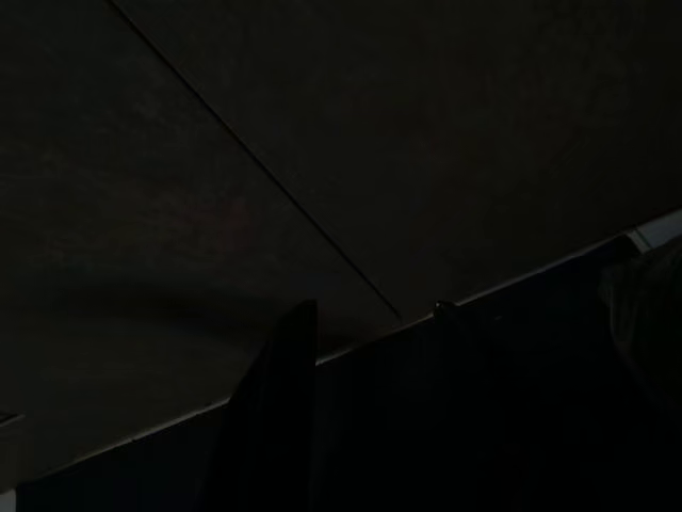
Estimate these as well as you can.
Which one's further back, the spot at pixel column 380, row 232 or the spot at pixel column 243, row 150? Answer in a sentence. The spot at pixel column 380, row 232 is further.
What's the distance from my viewpoint to the spot at pixel column 410, row 329? Answer in a sentence. That's 72.7 cm.
Compute the depth of the spot at pixel column 122, row 227 in camera coordinates. Answer in a sentence. I'd say 33.8 cm.
Distance of the spot at pixel column 55, row 305 from the lens? Tell me briefly. 39.4 cm, roughly.
